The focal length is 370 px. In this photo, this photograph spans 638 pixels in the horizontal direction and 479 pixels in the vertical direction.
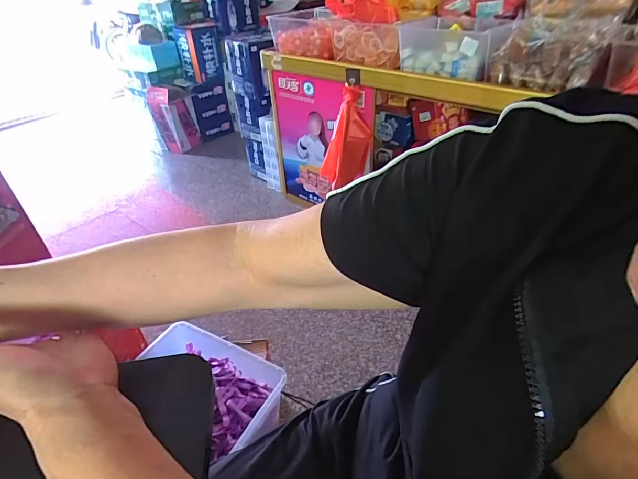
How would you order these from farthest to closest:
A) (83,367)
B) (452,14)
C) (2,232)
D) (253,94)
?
(253,94), (452,14), (2,232), (83,367)

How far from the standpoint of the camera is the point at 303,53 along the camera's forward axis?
65.57 inches

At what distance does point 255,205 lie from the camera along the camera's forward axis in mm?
2114

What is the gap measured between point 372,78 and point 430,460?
1.366 m

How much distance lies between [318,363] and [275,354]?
14.3 centimetres

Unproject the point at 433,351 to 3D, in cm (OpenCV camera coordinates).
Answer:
(8.4, 8.2, 27.2)

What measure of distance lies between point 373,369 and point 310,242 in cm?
102.9

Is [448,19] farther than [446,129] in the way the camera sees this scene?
No

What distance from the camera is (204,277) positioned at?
0.320m

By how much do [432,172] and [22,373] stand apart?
281 millimetres

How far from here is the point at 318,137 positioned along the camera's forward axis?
170.7 cm

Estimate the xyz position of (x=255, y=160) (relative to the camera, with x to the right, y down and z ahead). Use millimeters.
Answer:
(-394, -488, 2296)

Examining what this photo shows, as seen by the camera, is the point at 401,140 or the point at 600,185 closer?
the point at 600,185

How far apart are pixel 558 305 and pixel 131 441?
25.0 cm

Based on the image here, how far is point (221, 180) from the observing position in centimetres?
231.4

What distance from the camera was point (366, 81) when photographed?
141.2 cm

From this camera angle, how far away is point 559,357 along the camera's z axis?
0.168m

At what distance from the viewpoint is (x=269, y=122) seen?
1.977 metres

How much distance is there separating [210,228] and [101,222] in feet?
6.712

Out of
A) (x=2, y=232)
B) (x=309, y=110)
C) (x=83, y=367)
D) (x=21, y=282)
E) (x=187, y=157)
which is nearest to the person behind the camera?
(x=83, y=367)

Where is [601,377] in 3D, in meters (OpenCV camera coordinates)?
(0.123, 0.060, 0.161)

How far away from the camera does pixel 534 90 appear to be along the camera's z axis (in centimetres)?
109.6

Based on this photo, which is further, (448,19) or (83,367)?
(448,19)
